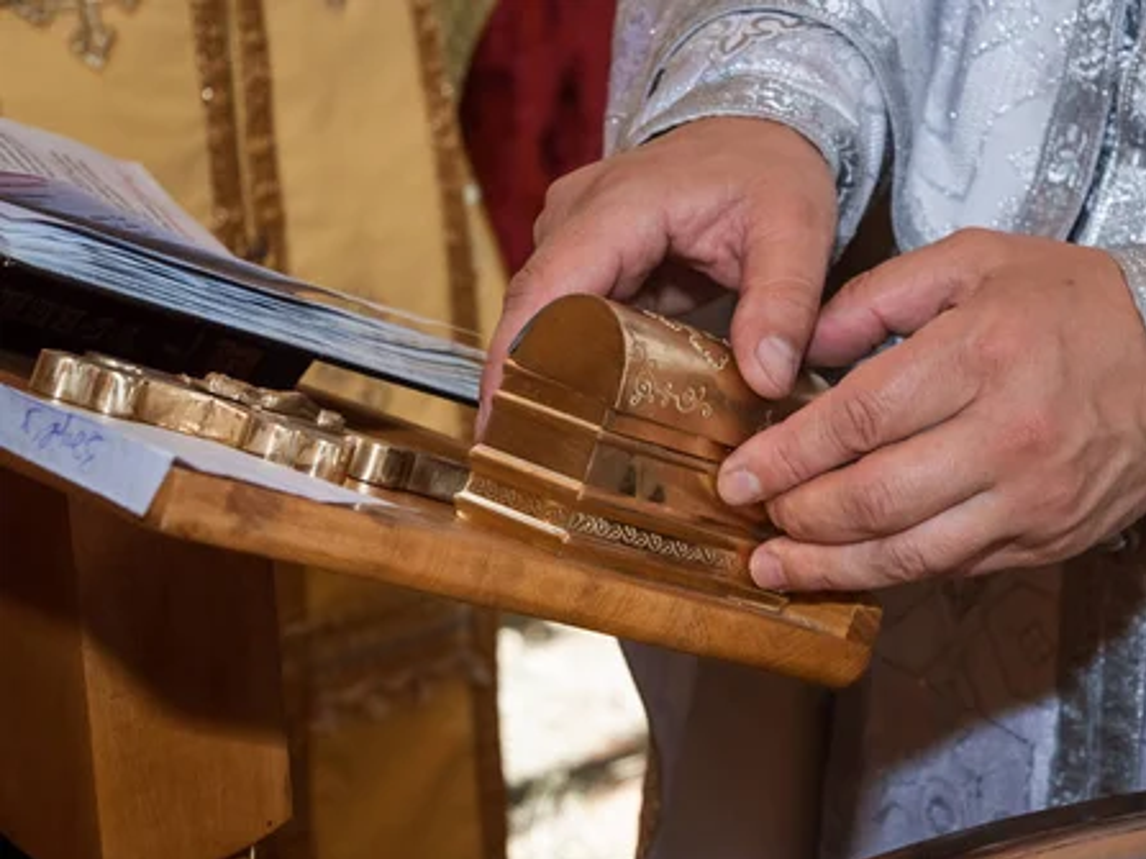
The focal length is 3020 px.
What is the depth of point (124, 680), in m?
0.934
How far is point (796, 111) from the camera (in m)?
1.123
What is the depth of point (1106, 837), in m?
0.871
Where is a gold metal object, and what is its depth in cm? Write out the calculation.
Pixel: (247, 424)
Edges: (37, 362), (462, 480)
Size in the image = √((462 - 37)² + (480 - 362)²) = 441 px
True size ≈ 12.8 cm
Depth = focal length × true size / size in the image = 3020 × 12.8 / 441 = 87.7 cm
